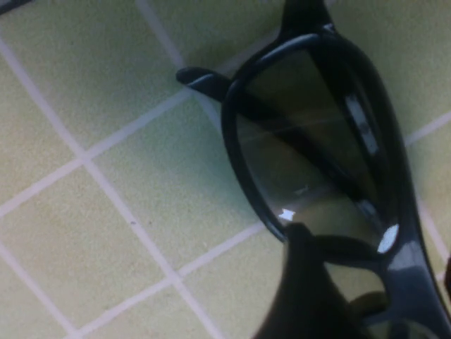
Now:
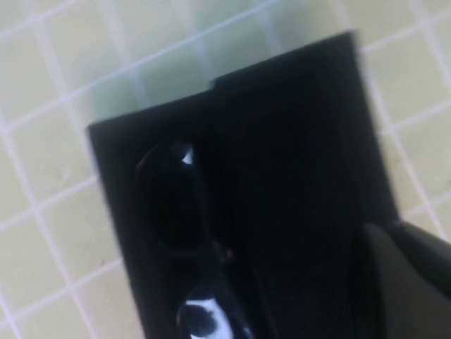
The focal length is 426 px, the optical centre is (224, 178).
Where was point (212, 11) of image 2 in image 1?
out of view
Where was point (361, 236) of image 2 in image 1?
on the gripper
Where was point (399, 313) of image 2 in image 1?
on the gripper
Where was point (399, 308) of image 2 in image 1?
on the gripper
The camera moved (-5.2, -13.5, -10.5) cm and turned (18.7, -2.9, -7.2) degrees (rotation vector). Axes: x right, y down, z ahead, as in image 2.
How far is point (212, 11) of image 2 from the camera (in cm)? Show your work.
In image 1: out of view, so can't triangulate
Depth: about 26.8 cm
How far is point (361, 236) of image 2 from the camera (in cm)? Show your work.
In image 1: it moves with the camera, so can't triangulate
Depth: about 11.1 cm
